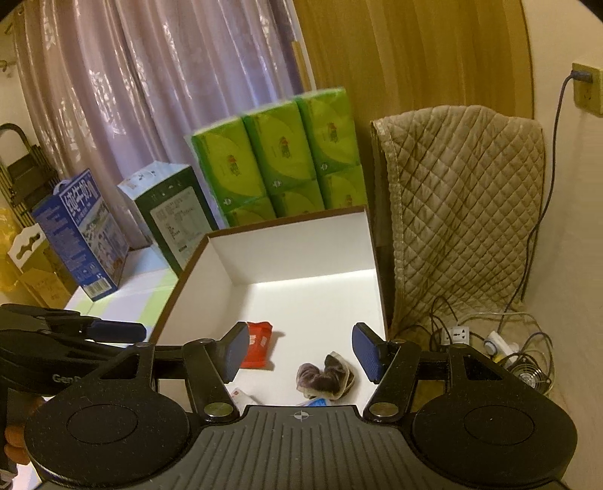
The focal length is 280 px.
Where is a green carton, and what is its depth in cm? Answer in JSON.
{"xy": [222, 147], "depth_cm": 37.7}
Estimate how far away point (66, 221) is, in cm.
45.1
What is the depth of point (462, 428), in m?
0.05
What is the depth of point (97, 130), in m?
1.21
